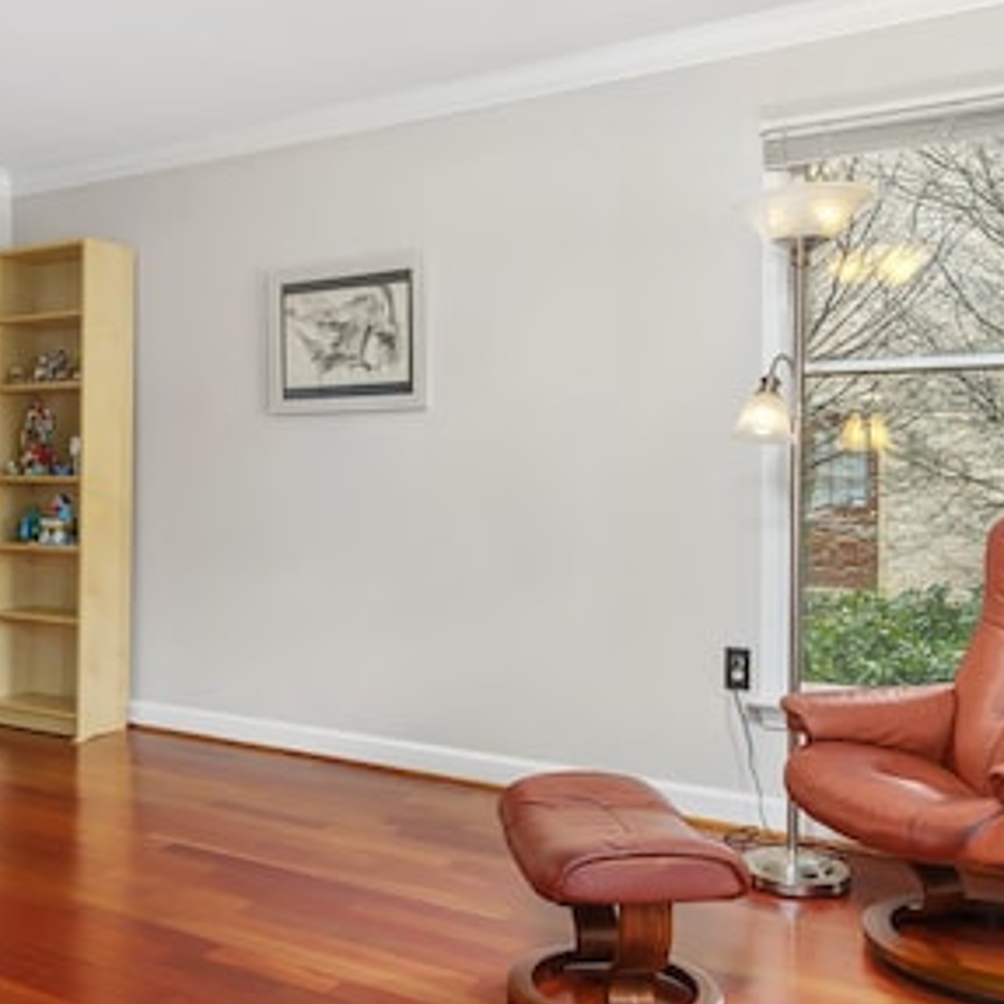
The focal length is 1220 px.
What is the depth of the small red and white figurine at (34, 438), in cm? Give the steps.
Opposite edges: (37, 400), (36, 475)
Physical size ≈ 32.1 cm
Size in the image = √((37 − 36)² + (475 − 400)²) = 75 px
Depth = focal length × physical size ÷ size in the image = 1220 × 32.1 ÷ 75 = 522.2 cm
